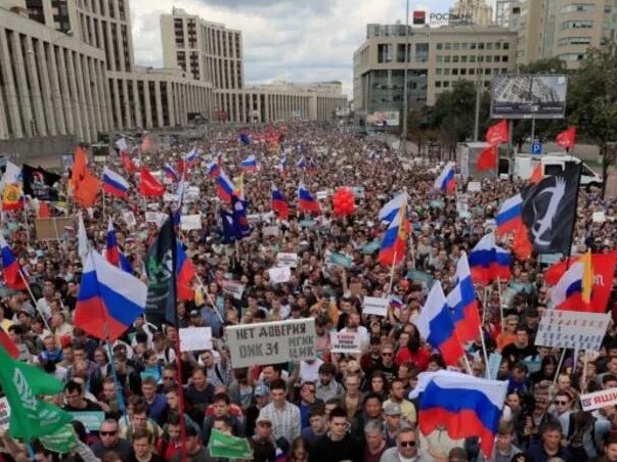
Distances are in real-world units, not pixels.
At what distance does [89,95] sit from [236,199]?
72.3 meters

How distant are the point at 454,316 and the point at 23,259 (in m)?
12.5

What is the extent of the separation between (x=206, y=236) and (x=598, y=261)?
40.6ft

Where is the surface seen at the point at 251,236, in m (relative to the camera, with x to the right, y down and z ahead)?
(-1.85, 0.19, 17.48)

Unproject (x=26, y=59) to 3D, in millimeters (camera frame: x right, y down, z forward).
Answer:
(-30231, -18267, 57872)

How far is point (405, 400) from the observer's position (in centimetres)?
632

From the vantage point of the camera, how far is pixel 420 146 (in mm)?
66170

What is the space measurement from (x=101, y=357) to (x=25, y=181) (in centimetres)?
1278

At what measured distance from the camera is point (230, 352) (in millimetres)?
6405

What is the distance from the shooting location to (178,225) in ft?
43.4

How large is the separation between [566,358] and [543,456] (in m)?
3.66

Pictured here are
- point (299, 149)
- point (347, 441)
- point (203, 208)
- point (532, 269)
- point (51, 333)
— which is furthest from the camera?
point (299, 149)

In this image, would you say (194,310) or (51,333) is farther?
(194,310)

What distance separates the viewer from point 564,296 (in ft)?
26.6

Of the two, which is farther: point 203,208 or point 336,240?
point 203,208

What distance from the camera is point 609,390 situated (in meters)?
5.73

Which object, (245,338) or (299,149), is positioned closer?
(245,338)

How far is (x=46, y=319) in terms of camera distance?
32.7 ft

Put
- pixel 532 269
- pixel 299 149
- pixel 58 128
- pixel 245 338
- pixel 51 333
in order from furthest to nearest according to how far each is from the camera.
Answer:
pixel 58 128 → pixel 299 149 → pixel 532 269 → pixel 51 333 → pixel 245 338

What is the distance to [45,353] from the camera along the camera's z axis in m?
8.28

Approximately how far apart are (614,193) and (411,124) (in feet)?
157

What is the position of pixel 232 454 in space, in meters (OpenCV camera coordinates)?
(-0.66, 1.94, 4.71)

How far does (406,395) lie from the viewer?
22.2 ft
